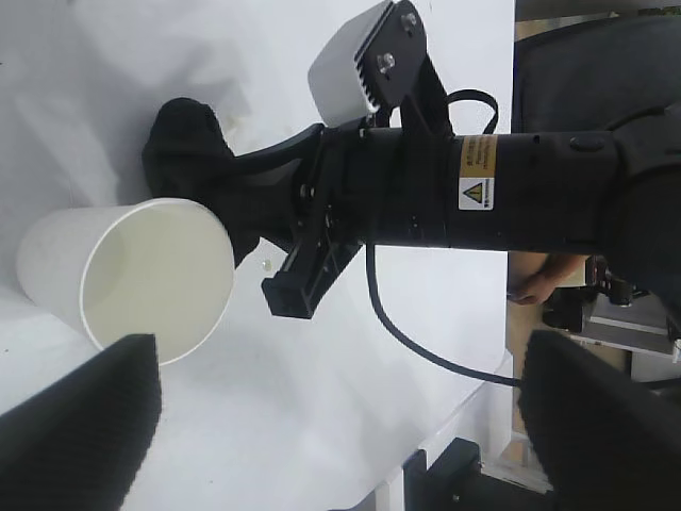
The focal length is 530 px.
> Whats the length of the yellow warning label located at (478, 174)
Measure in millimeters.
32 millimeters
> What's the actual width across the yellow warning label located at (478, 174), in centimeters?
1.4 centimeters
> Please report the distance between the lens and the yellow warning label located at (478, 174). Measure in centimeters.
21.8 centimeters
